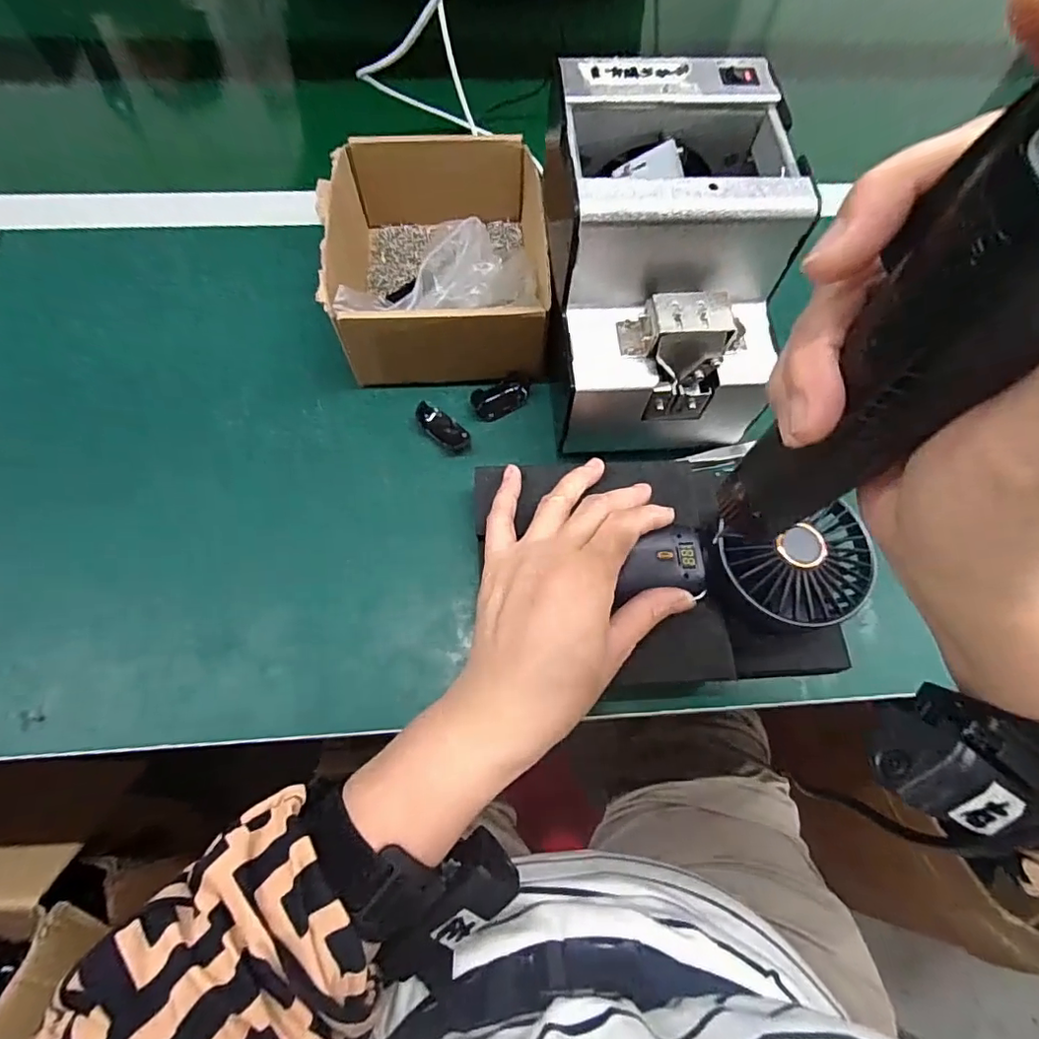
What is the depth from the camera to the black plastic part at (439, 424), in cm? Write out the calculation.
Edge pixels: (417, 406), (469, 449)
Real size parallel to the image plane ≈ 4.8 cm
Size in the image = sqrt((469 - 417)^2 + (449 - 406)^2) = 67 px
Focal length ≈ 560 px
Distance = focal length * real size / size in the image = 560 * 4.8 / 67 = 40.1 cm
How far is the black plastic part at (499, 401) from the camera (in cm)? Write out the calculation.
Edge pixels: (472, 409), (530, 389)
Real size parallel to the image plane ≈ 4.4 cm
Size in the image = sqrt((530 - 472)^2 + (409 - 389)^2) = 61 px
Distance = focal length * real size / size in the image = 560 * 4.4 / 61 = 40.4 cm
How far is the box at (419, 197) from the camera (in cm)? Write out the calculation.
Edge pixels: (434, 136), (434, 384)
Real size parallel to the image plane ≈ 18.2 cm
Size in the image = 384 - 136 = 248 px
Distance = focal length * real size / size in the image = 560 * 18.2 / 248 = 41.1 cm
